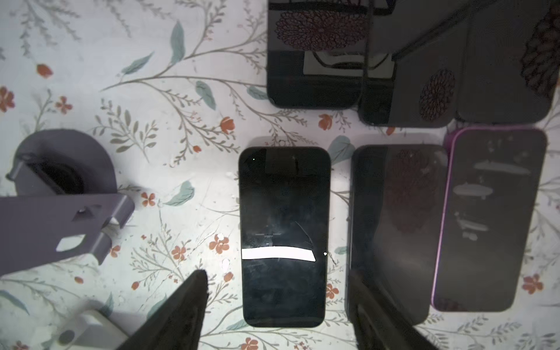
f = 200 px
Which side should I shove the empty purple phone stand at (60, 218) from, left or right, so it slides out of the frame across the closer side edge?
right
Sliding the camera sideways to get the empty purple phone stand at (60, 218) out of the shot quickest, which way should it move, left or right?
right
